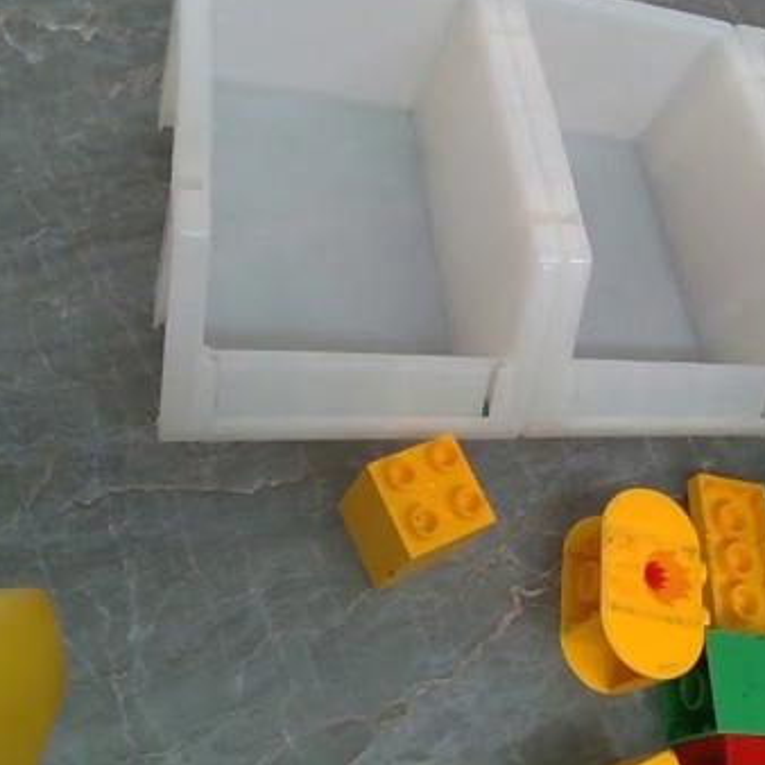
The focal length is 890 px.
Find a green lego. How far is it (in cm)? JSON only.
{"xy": [748, 689], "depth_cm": 28.7}
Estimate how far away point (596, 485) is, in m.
0.344
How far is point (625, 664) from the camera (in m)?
0.277
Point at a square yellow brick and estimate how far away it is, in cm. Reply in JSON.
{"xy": [415, 503], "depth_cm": 27.1}
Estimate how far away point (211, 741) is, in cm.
25.1
